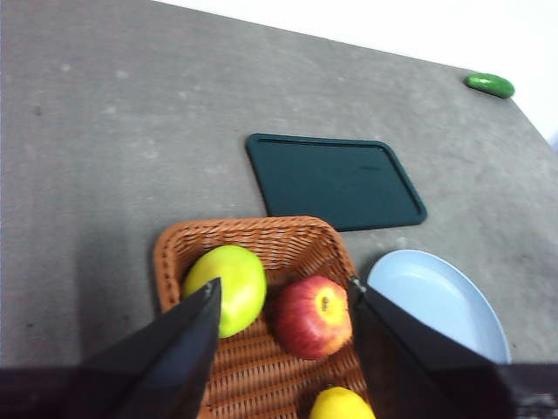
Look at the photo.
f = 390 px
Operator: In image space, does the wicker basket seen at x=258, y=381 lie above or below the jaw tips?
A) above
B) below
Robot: B) below
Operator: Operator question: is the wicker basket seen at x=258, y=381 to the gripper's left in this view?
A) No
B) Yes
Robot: B) Yes
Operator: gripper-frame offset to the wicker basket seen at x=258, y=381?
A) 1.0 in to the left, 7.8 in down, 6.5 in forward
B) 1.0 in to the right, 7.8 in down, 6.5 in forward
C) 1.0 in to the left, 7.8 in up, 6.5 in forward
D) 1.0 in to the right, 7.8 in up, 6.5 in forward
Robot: A) 1.0 in to the left, 7.8 in down, 6.5 in forward
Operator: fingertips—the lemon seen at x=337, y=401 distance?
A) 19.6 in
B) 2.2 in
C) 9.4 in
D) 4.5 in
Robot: C) 9.4 in
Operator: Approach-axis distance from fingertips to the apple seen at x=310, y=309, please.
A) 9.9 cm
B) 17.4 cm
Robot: B) 17.4 cm
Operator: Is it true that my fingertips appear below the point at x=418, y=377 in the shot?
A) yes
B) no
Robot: B) no
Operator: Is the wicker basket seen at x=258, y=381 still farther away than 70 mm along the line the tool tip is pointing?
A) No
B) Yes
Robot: B) Yes
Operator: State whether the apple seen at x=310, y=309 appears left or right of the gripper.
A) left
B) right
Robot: B) right
